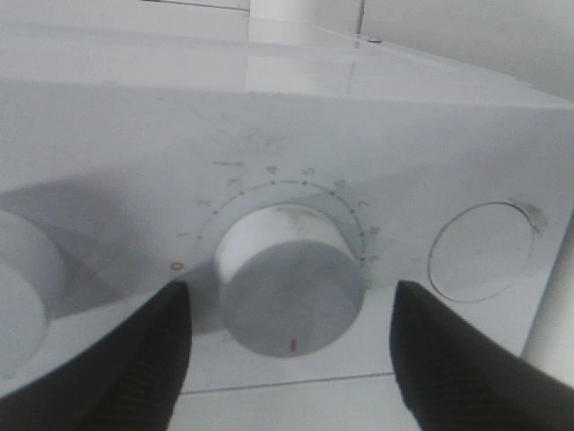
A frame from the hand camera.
The distance from the camera to the timer dial at x=287, y=291 is 0.11 m.
Judging by the wrist camera, the tool tip reaches alignment with the timer dial at x=287, y=291 by moving up.
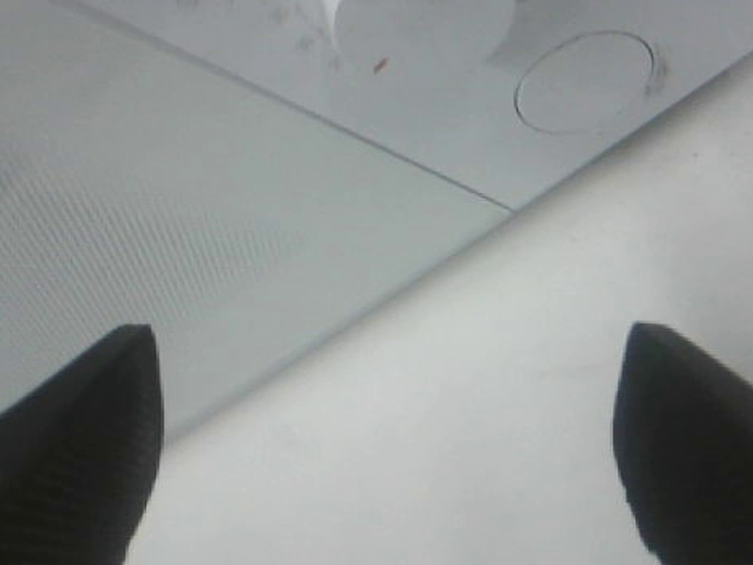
The distance from the camera to the flat round white button is 0.20 m.
Judging by the wrist camera, the tool tip reaches alignment with the flat round white button by moving up.
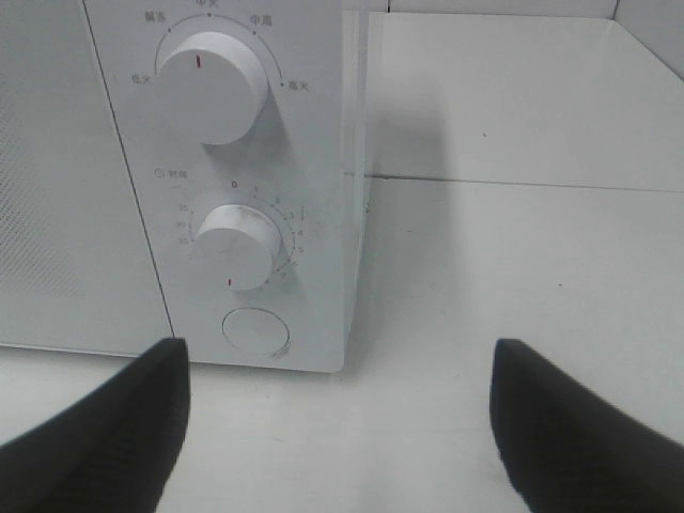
The distance from the camera to the button is 0.28 m.
